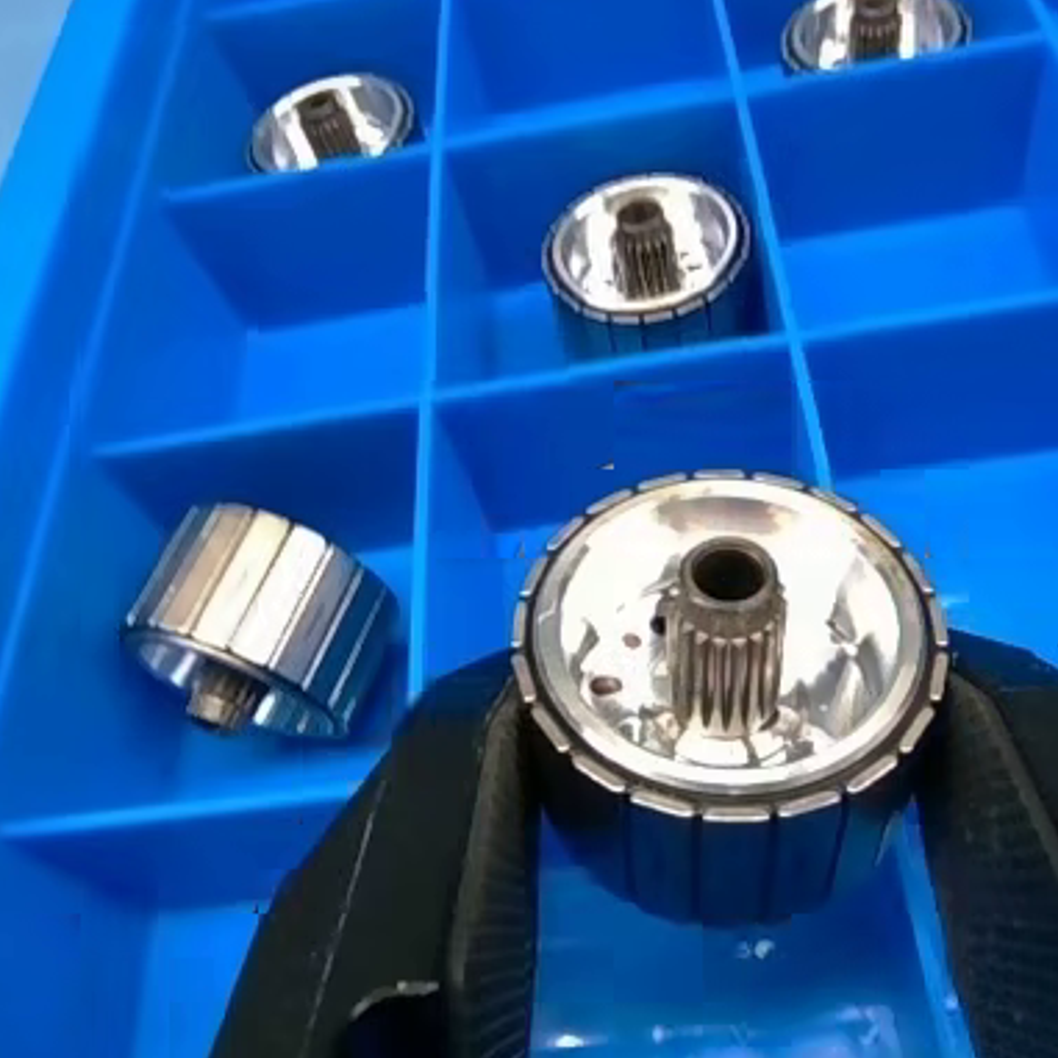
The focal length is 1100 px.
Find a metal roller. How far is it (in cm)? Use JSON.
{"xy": [734, 640], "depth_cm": 8.7}
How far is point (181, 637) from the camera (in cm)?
13.5
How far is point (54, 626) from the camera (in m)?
0.133
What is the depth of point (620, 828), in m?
0.089
